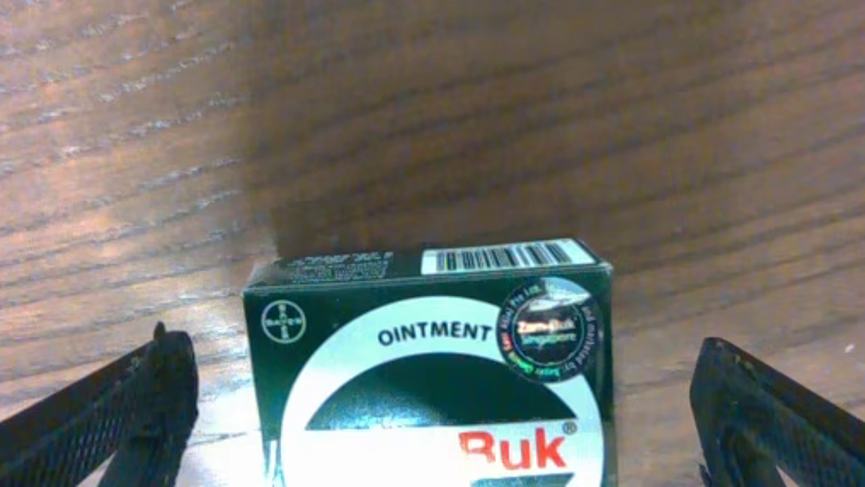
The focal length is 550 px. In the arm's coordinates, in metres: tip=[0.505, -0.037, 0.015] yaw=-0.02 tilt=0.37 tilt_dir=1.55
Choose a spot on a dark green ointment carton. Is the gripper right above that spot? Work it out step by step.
Dark green ointment carton: at (431, 351)
Going straight down, the gripper lands at: (441, 381)
Gap right in the picture ≈ -0.001 m
Gap up in the picture ≈ 0.006 m
Picture right, in the arm's axes = (cos(yaw), sin(yaw)) = (cos(-0.02), sin(-0.02)) = (1.000, -0.020)
Picture up, in the arm's axes = (-sin(yaw), cos(yaw)) = (0.020, 1.000)
Move = gap right · picture right + gap up · picture up = -0.001 · (1.000, -0.020) + 0.006 · (0.020, 1.000) = (-0.001, 0.006) m
Target = tip + move = (0.505, -0.037) + (-0.001, 0.006) = (0.504, -0.031) m
Length of the move = √((-0.001)² + 0.006²) = 0.006 m
Lined up (within 0.02 m)? 0.006 < 0.02, so yes
